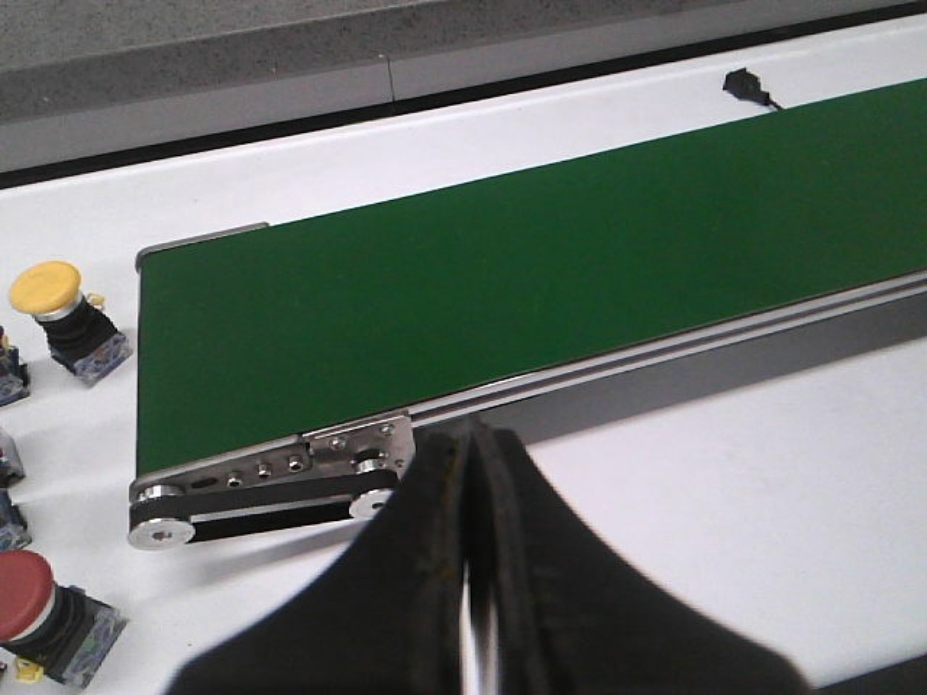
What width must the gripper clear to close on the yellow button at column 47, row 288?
0.04 metres
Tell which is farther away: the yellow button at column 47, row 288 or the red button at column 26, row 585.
the yellow button
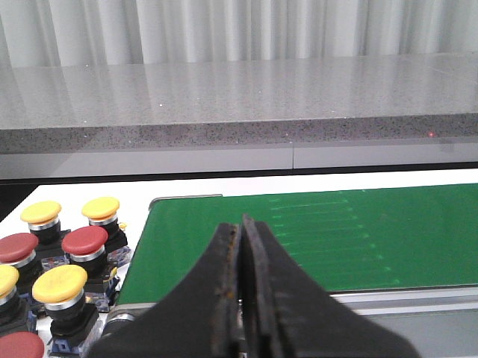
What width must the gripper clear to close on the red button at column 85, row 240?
0.04 metres
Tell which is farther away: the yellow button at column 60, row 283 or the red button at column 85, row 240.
the red button
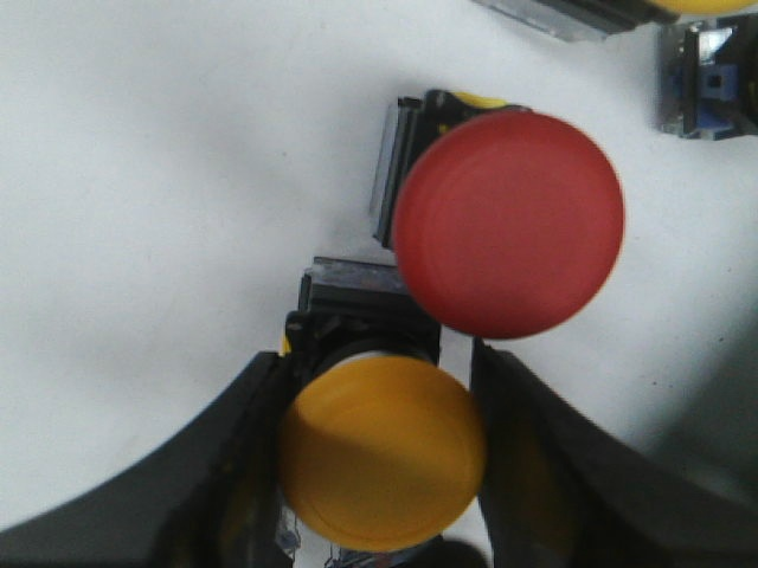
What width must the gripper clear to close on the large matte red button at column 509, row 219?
0.04 metres
